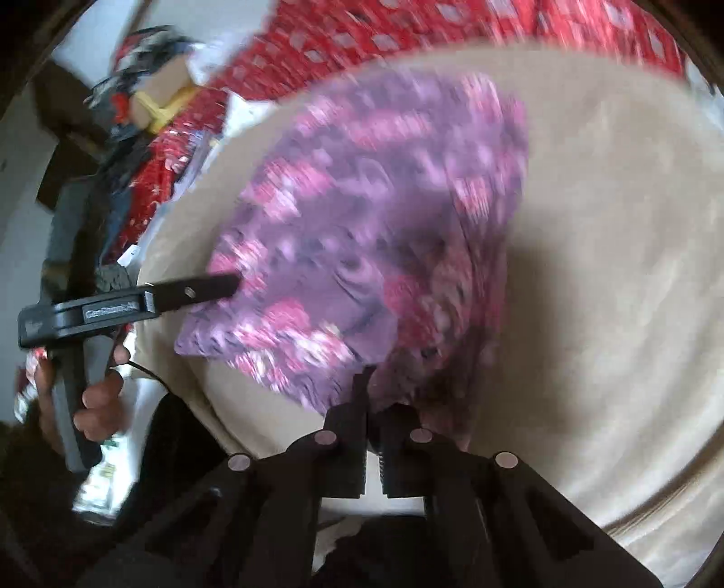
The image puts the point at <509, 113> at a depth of 16.1 cm.
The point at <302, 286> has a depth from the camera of 15.7 cm.
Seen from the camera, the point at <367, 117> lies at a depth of 20.0 cm.
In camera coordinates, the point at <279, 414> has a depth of 18.4 cm.
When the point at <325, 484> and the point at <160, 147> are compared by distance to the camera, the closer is the point at <325, 484>.
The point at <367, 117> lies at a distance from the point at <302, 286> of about 16.4 cm.
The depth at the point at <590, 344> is 10.7 cm.
